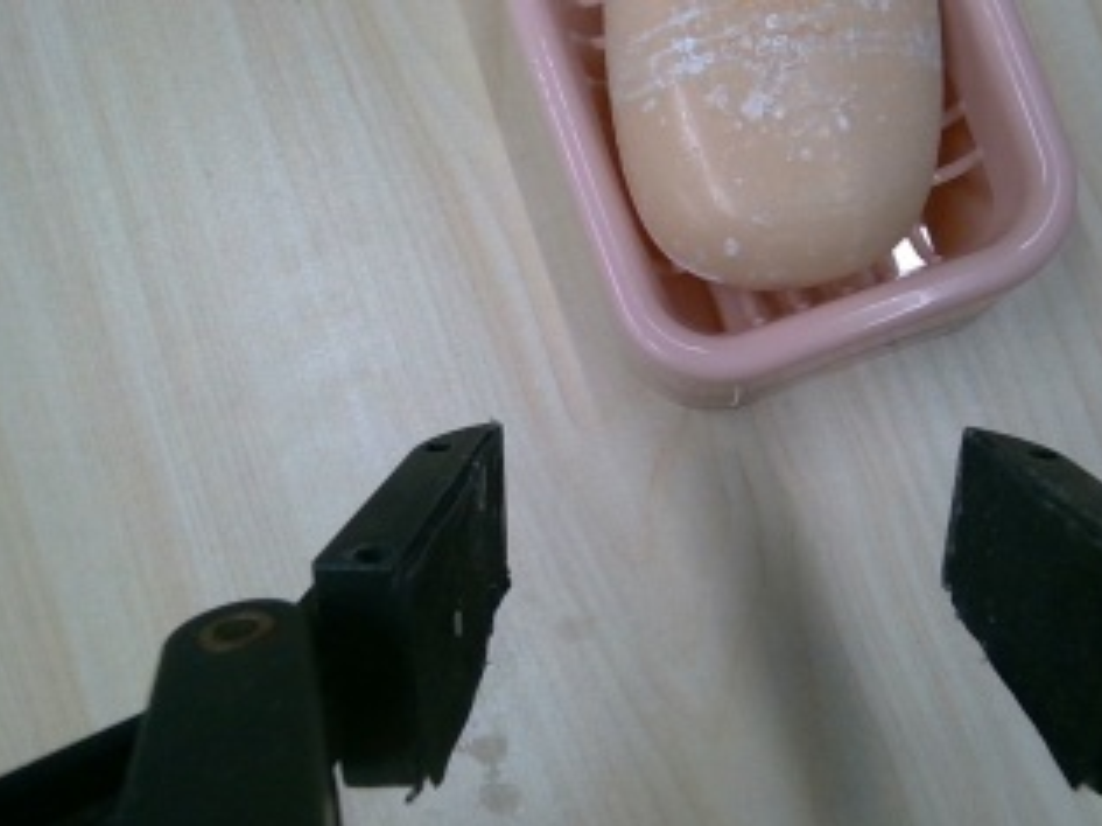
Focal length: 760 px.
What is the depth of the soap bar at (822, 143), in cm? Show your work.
Actual size ≈ 5.4 cm
Edges: (617, 143), (935, 143)
Size in pixels = 935 − 617 = 318 px
Distance from the camera = focal length × actual size / size in pixels = 760 × 5.4 / 318 = 12.9 cm
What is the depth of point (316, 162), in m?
0.17
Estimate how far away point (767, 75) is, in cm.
12.3
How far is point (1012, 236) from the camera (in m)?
0.13
